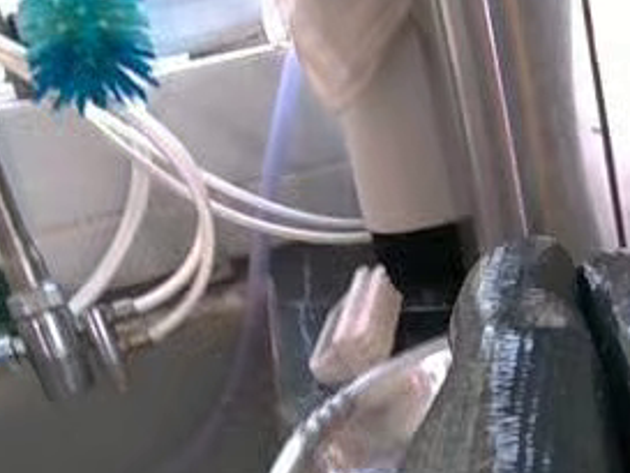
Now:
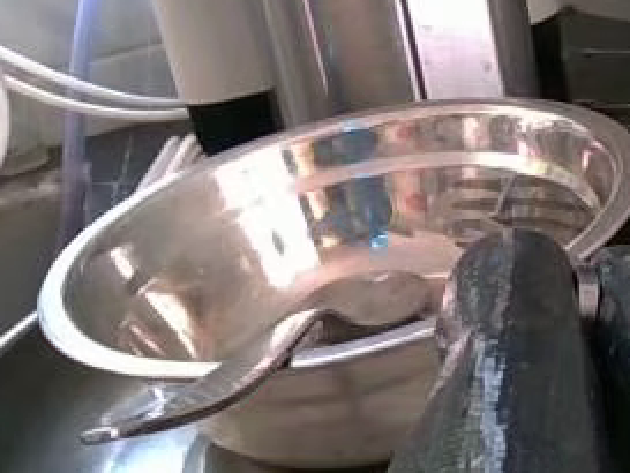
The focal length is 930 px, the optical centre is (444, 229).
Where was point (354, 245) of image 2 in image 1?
hidden
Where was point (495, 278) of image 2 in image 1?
on the gripper
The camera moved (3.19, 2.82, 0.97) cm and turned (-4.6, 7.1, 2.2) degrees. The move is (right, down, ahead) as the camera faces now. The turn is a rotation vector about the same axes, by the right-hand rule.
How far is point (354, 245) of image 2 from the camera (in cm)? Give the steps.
Same point in image 1: hidden, so can't triangulate
Depth by eye ≈ 25.1 cm
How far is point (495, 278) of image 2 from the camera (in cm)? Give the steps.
Same point in image 1: it moves with the camera, so can't triangulate
Depth by eye ≈ 8.4 cm
